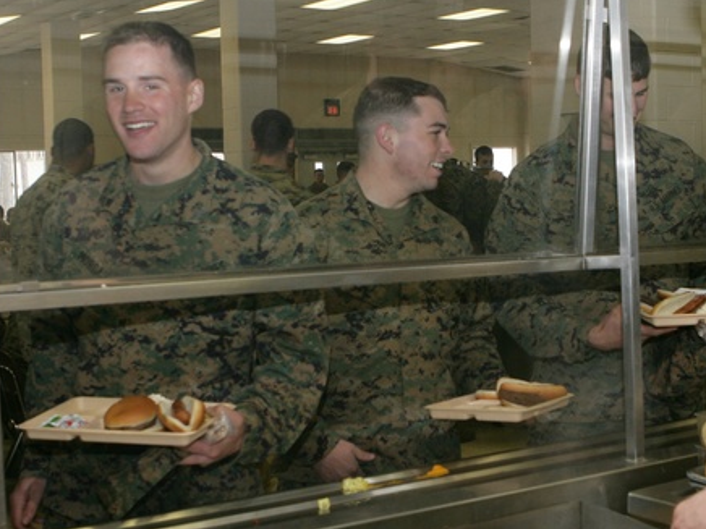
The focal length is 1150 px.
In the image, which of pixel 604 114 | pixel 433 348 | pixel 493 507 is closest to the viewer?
pixel 493 507

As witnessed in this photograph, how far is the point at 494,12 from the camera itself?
2307 mm

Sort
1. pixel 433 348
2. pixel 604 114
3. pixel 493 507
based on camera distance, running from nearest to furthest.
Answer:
pixel 493 507 < pixel 604 114 < pixel 433 348

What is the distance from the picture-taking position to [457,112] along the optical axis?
2466 millimetres

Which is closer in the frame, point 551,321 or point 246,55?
point 246,55

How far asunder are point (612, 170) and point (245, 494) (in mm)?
1112

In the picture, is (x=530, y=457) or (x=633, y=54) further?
(x=633, y=54)

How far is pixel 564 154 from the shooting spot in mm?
2399

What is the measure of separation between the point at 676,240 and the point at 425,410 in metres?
0.79

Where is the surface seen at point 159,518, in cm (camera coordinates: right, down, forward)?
(-31, 40, 184)

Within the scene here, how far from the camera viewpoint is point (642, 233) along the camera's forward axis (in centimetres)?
291

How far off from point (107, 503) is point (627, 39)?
4.69 feet

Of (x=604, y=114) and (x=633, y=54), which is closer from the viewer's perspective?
(x=604, y=114)

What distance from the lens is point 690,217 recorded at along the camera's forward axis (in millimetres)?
3019

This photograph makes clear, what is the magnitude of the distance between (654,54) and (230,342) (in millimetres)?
3772

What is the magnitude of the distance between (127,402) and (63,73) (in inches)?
21.3

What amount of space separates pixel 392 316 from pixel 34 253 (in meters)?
1.18

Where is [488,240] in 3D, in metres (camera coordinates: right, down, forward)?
(0.29, -0.05, 2.47)

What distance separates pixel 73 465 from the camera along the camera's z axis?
8.36 ft

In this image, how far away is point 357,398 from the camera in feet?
9.22

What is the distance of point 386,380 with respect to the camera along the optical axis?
281 cm

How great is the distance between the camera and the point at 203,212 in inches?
82.9

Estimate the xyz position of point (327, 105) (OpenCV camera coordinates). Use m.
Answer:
(-0.05, -0.30, 2.22)
